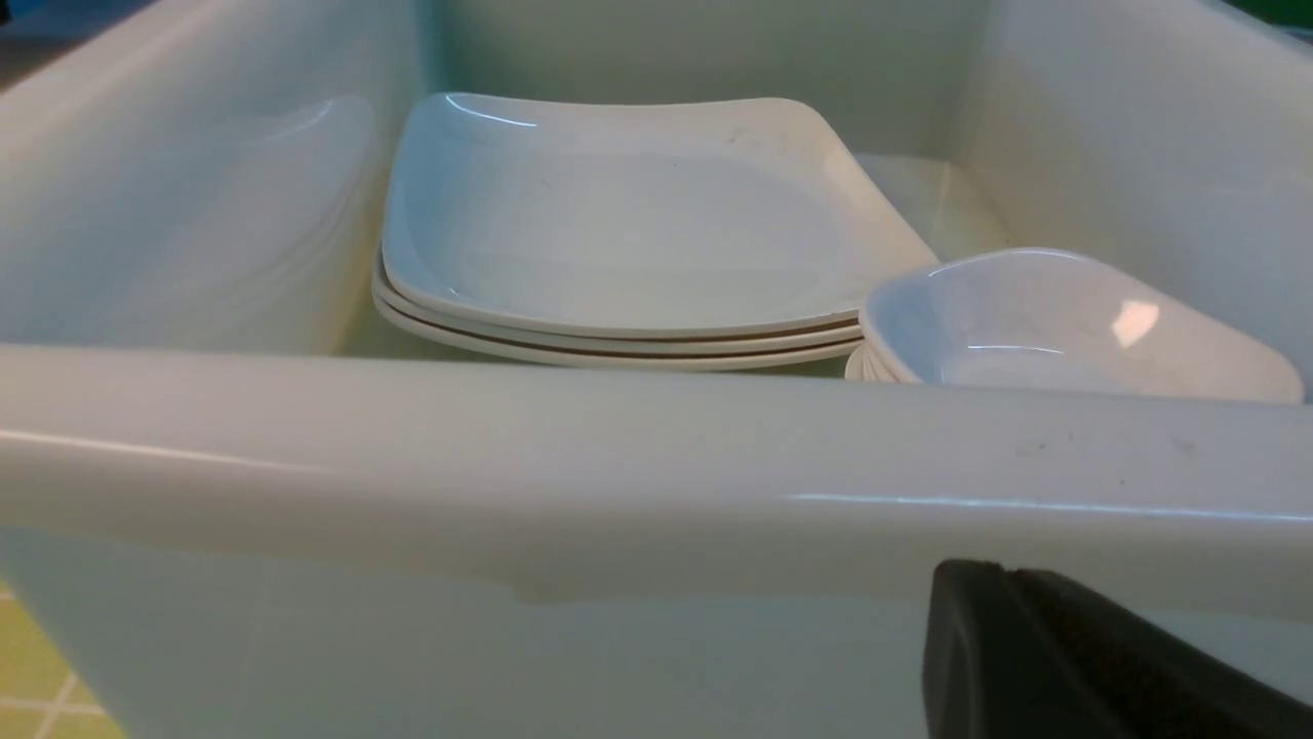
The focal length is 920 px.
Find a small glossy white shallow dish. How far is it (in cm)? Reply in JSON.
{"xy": [1019, 316], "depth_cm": 34.3}
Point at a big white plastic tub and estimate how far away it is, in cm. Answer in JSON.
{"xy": [371, 545], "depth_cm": 12.9}
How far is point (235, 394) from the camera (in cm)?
13.4
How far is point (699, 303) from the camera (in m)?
0.401
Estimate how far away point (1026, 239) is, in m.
0.484
